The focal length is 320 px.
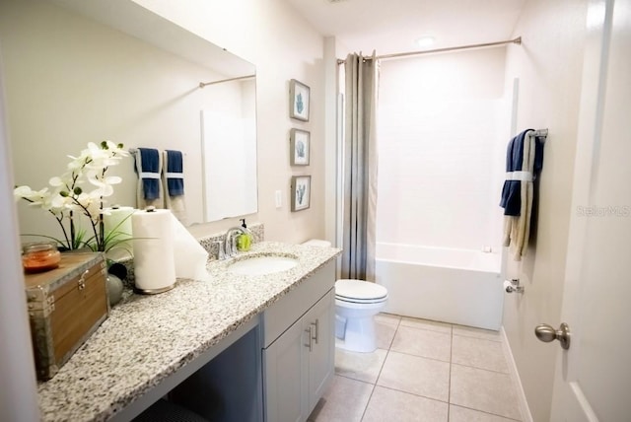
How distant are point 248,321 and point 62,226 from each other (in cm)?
66

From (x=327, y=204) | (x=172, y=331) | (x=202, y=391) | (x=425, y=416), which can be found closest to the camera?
(x=172, y=331)

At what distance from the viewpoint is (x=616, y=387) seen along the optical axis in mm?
597

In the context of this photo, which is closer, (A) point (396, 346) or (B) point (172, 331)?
(B) point (172, 331)

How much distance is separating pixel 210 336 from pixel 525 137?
169cm

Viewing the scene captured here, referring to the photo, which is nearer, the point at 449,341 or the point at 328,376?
the point at 328,376

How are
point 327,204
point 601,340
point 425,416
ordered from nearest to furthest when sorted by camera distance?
point 601,340 < point 425,416 < point 327,204

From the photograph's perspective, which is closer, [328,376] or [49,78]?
[49,78]

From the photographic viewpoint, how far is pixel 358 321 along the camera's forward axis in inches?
92.3

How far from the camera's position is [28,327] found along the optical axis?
409 mm

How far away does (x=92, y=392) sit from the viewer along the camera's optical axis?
24.9 inches

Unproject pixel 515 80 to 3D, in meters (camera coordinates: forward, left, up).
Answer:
(2.45, -1.52, 0.99)

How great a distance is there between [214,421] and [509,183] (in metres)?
1.80

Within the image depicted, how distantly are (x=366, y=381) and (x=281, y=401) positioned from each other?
90 centimetres

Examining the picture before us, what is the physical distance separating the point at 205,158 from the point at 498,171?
2.68 meters

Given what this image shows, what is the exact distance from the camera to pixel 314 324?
155 centimetres

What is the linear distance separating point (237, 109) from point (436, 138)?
7.69ft

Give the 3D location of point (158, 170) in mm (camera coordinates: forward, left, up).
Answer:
(1335, 652, 170)

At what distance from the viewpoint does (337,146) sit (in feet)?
9.16

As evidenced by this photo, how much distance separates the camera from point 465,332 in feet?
8.58

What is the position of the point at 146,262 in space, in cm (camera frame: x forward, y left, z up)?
(110, 58, -18)

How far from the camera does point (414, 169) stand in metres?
3.49

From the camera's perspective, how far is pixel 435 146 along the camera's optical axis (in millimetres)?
3387
